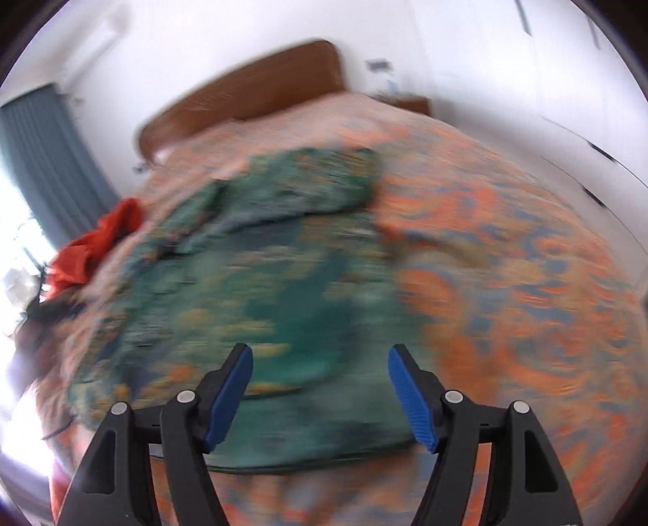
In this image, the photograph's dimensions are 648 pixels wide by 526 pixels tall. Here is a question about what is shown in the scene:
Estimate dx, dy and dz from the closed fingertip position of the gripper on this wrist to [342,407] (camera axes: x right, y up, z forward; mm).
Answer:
(11, -40, 4)

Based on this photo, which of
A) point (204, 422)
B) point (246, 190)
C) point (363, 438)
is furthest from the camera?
point (246, 190)

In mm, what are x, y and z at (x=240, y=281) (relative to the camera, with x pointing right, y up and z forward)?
(-84, -3, 251)

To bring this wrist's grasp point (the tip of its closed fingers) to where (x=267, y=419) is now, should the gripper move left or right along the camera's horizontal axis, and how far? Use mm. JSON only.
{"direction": "left", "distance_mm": 36}

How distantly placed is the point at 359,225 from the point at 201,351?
0.213 m

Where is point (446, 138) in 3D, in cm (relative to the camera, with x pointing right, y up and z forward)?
(24.9, 27.9, 39.3)

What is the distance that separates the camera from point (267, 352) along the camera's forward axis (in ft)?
0.594

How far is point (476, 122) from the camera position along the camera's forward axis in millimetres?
1319

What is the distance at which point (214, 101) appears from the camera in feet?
4.738

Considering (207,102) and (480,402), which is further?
(207,102)

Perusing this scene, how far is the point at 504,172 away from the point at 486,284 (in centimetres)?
22.3

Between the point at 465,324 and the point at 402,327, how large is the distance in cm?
5.7

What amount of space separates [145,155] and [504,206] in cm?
245.3

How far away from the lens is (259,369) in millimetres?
172

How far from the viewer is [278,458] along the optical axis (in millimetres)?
120

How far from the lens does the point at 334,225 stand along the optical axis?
0.294 meters

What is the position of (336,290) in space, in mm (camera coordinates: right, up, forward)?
(13, -10, 209)

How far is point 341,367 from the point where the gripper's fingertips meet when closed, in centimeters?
3.5

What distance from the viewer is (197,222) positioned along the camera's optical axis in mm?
446

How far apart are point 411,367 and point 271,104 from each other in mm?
2030

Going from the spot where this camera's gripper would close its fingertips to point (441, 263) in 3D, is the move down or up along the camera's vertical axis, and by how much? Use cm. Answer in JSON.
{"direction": "up", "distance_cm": 5.1}

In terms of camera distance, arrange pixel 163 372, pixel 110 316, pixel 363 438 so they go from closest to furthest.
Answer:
pixel 363 438, pixel 163 372, pixel 110 316

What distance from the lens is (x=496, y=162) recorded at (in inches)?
11.66

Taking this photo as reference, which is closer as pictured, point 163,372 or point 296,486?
point 296,486

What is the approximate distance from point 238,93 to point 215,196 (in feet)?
5.255

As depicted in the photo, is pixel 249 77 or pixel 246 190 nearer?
pixel 246 190

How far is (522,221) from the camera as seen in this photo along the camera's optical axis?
0.198m
